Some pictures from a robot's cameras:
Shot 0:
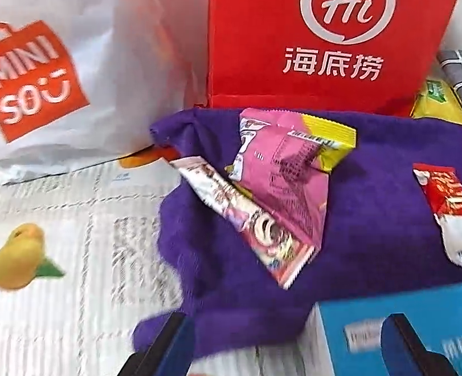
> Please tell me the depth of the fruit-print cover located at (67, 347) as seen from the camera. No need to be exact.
about 21 cm
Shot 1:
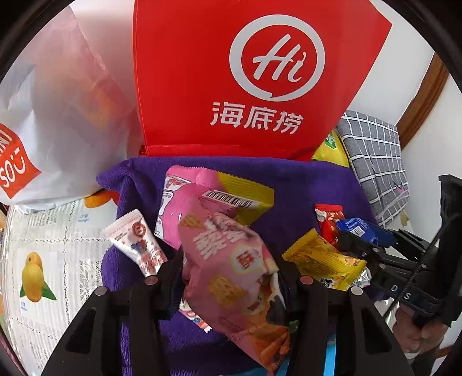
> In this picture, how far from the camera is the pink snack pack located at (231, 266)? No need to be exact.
about 8 cm
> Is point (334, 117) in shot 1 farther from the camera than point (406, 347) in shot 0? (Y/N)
Y
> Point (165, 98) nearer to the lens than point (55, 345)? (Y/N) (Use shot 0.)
N
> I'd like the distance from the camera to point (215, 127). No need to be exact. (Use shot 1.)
about 16 cm
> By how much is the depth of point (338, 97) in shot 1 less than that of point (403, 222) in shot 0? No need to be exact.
15 cm
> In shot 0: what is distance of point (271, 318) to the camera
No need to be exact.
about 19 cm
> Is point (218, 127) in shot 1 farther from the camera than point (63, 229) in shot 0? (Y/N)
N
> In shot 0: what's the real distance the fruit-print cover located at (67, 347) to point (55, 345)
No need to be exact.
about 1 cm
